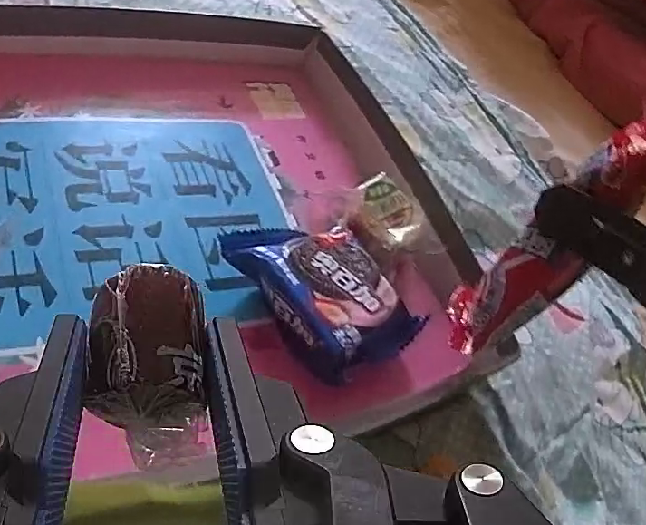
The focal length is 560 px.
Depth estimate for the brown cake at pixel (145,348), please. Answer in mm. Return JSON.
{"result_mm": 103}
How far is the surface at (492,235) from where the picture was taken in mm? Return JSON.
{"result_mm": 358}
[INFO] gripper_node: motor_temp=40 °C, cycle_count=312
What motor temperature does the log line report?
The log line reports a motor temperature of 40 °C.
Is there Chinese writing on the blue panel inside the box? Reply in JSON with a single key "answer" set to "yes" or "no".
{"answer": "yes"}
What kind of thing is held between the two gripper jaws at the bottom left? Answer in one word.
Snack
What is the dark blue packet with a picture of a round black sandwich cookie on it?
A wrapped cookie snack
